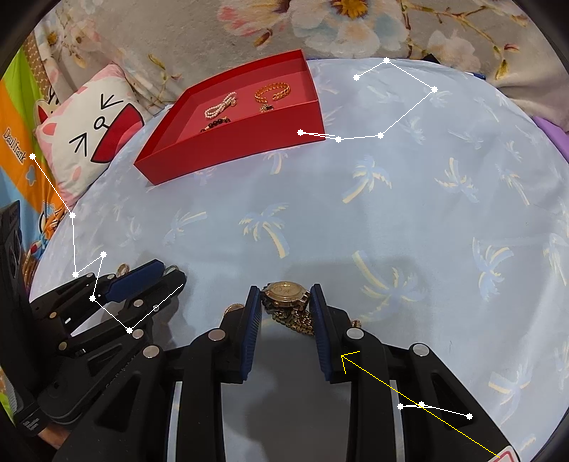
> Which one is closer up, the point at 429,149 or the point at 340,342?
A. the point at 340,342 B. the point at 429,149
A. the point at 340,342
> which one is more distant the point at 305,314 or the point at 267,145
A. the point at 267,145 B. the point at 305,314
A. the point at 267,145
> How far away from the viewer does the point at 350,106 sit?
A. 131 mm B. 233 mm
B. 233 mm
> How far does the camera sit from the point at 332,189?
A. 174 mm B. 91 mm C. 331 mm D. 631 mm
A. 174 mm
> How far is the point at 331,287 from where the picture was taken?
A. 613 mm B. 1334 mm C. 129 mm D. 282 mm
C. 129 mm
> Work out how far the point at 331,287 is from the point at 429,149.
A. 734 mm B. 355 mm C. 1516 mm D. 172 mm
D. 172 mm
